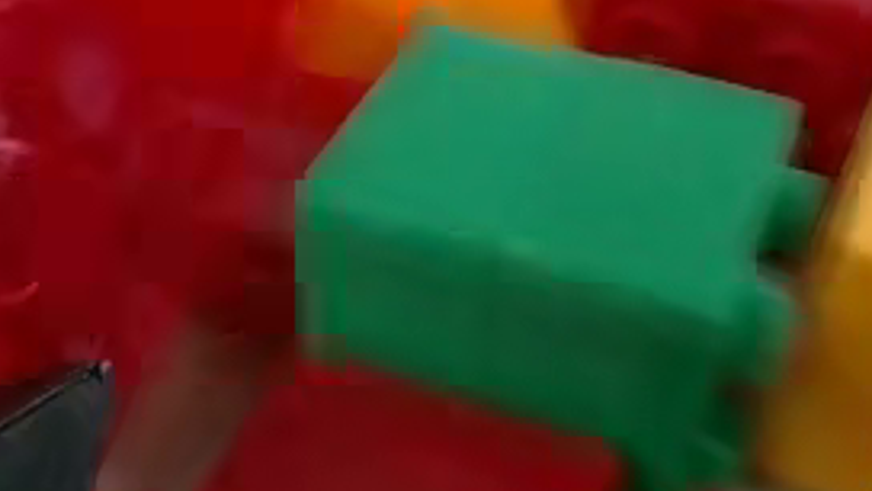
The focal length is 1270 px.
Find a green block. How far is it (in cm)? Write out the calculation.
Position in the image: (536, 229)
Edge pixels: (325, 154), (788, 345)
Size in the image = √((788 − 325)² + (345 − 154)²) = 501 px
Physical size ≈ 4.8 cm
Distance = focal length × physical size ÷ size in the image = 1270 × 4.8 ÷ 501 = 12.2 cm
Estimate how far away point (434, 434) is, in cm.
12.3
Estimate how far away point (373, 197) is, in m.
0.121
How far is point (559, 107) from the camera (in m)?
0.133
